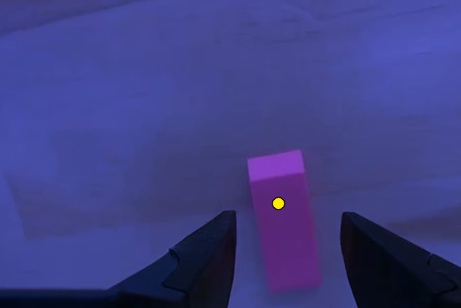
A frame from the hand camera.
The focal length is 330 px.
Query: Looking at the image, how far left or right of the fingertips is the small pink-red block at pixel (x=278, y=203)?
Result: Something like 0.6 centimeters left.
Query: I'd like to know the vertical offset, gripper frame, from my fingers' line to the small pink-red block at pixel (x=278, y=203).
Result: Move 0.7 centimeters up.
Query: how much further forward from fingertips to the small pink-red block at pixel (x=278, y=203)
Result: It's 0.6 centimeters.
